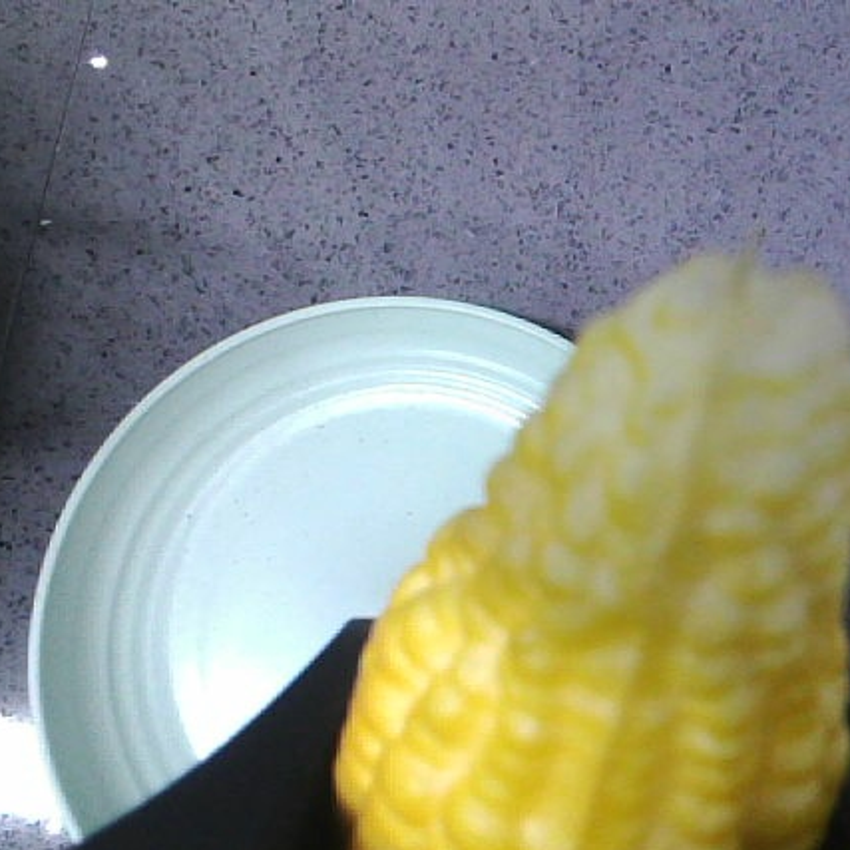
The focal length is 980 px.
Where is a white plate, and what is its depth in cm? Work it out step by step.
Location: (255, 508)
Endpoints: (33, 697), (491, 311)
Span in the image = √((491 − 33)² + (697 − 311)²) = 599 px
Real span ≈ 16.5 cm
Distance = focal length × real span / span in the image = 980 × 16.5 / 599 = 27.0 cm
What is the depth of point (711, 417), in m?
0.07
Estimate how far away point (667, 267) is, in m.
0.33
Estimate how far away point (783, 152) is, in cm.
34.4
